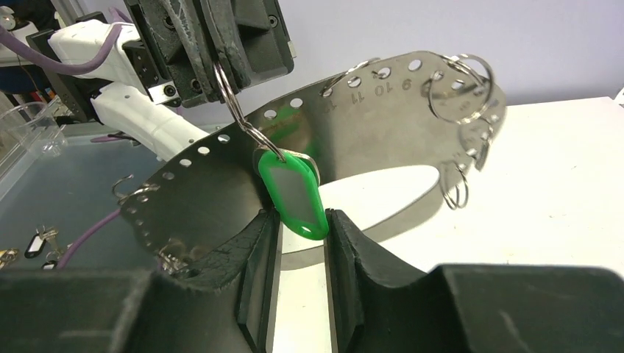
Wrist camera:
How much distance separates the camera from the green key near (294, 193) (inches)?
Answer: 5.1 in
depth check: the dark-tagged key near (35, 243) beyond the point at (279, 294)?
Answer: yes
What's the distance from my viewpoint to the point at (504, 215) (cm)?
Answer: 47.9 cm
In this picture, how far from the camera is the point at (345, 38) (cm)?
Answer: 57.7 cm
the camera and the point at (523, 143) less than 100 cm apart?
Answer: yes
